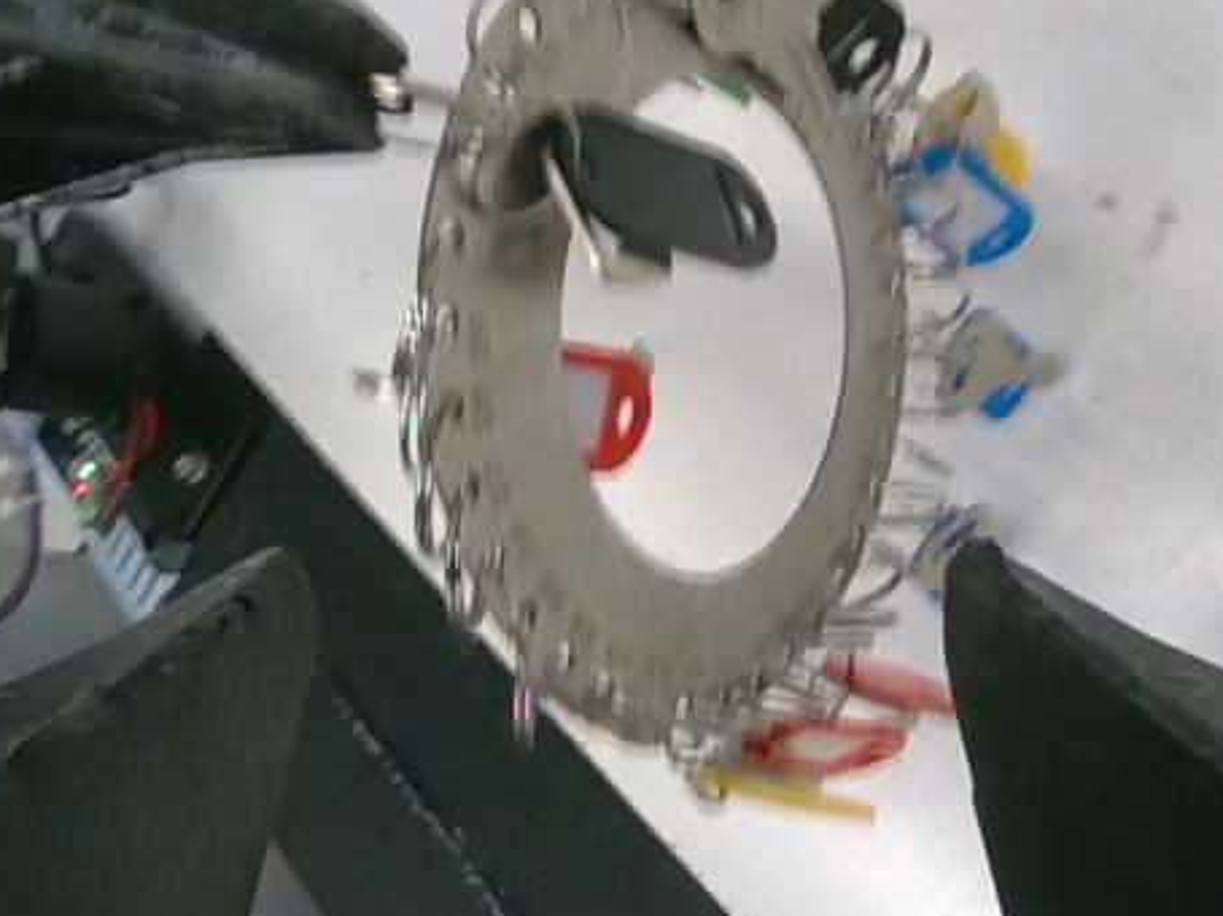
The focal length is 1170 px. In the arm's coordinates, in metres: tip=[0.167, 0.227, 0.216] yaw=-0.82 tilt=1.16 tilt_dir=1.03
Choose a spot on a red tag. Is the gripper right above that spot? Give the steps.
Red tag: pixel (890, 685)
Spot straight below the gripper: (803, 588)
Gap right in the image ≈ -0.040 m, after correcting for the viewing angle (in raw pixels, the point is right of the landing spot)
Gap up in the image ≈ -0.019 m
Image right, in the arm's axes = (cos(yaw), sin(yaw)) = (cos(-0.82), sin(-0.82)) = (0.682, -0.731)
Image up, in the arm's axes = (-sin(yaw), cos(yaw)) = (0.731, 0.682)
Move = gap right * image right + gap up * image up = -0.040 * (0.682, -0.731) + (-0.019) * (0.731, 0.682) = (-0.041, 0.016) m
Goal = tip + move = (0.167, 0.227) + (-0.041, 0.016) = (0.126, 0.243) m
Distance to move = sqrt((-0.041)^2 + 0.016^2) = 0.044 m
Lined up (within 0.02 m)? 0.044 >= 0.02, so no
